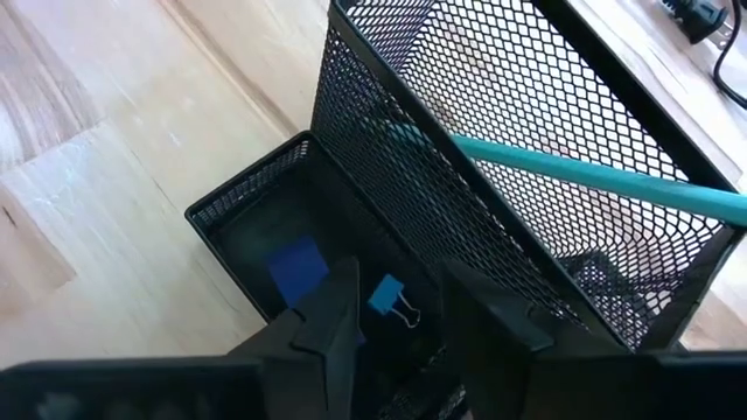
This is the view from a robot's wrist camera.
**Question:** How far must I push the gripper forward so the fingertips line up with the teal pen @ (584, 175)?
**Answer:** 1.0 cm or so.

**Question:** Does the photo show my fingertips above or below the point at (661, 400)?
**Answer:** The fingertips appear above the point at (661, 400) in the photo.

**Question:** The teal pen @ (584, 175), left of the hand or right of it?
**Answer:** Right, as far as I can tell.

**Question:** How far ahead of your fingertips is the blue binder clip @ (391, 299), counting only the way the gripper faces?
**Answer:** 4.4 cm in the pointing direction.

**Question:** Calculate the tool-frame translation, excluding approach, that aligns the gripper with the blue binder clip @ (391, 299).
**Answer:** Shift 0.3 cm to the left and 3.8 cm down.

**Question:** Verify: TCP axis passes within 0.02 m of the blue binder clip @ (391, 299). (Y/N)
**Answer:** N.

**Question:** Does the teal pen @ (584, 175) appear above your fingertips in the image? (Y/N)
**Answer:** Y.

